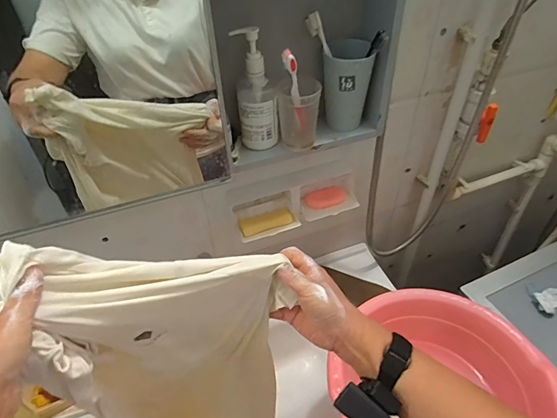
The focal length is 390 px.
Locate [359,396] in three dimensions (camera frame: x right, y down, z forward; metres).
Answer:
(0.082, 0.189, 0.390)

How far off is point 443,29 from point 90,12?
71.5cm

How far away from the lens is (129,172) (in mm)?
711

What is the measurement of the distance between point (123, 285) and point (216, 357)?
7.85 inches

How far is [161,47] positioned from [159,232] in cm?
43.8

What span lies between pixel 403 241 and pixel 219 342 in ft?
2.087

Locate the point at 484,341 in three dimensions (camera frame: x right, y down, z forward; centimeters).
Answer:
(36.3, 23.3, 68.4)

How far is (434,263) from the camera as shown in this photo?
3.809 feet

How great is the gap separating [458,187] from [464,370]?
41.1 cm

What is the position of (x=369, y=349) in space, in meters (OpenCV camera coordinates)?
(0.098, 0.151, 0.416)

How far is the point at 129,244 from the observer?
2.384 ft

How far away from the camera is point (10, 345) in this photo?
301 mm

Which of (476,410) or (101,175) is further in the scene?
(101,175)

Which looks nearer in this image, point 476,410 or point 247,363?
point 476,410

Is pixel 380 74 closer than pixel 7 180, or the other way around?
pixel 380 74

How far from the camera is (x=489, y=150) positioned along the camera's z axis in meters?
0.946

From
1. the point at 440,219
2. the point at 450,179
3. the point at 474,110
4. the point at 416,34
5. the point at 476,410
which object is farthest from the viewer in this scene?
the point at 440,219

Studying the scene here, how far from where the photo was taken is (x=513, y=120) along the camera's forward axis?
89.5 cm

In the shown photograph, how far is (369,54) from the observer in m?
0.560

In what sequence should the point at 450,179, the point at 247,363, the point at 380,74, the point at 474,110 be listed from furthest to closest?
the point at 450,179
the point at 474,110
the point at 380,74
the point at 247,363

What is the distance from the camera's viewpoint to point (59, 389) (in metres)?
0.383

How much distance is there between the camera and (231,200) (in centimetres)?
72.7

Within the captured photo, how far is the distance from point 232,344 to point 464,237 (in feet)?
2.891
